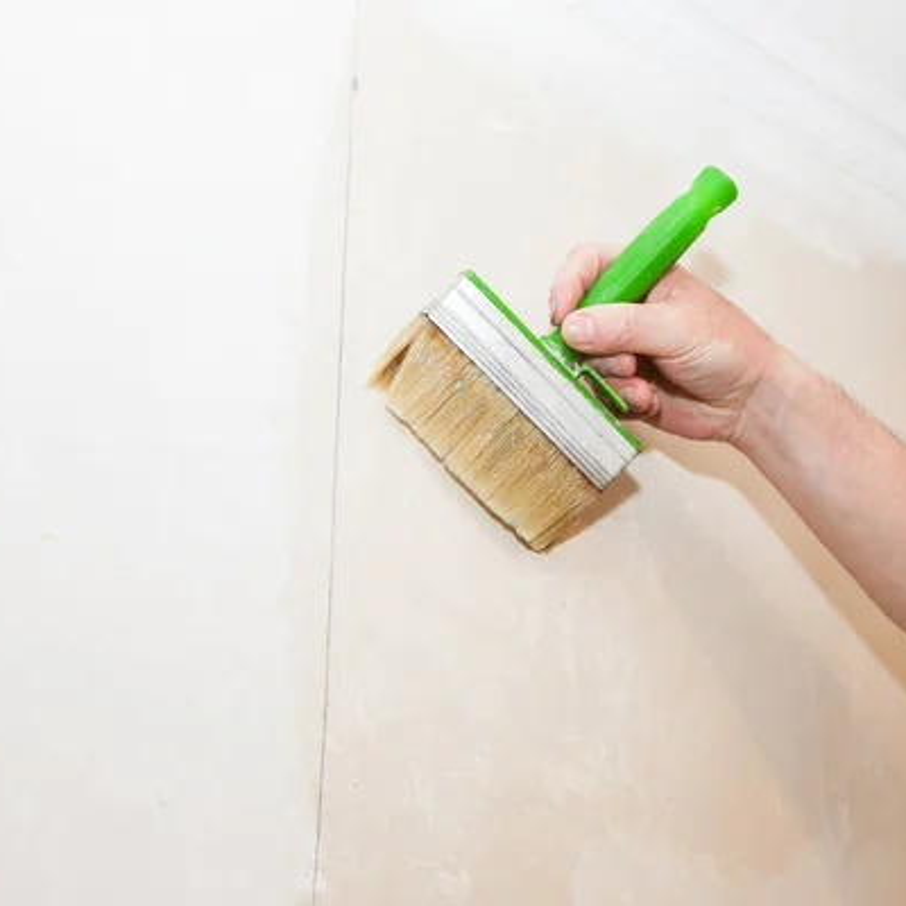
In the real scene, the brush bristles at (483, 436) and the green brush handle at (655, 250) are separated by 13 centimetres, point to point.
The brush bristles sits 100 centimetres from the camera.
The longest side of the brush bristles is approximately 14 centimetres.
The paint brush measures 13 centimetres across.
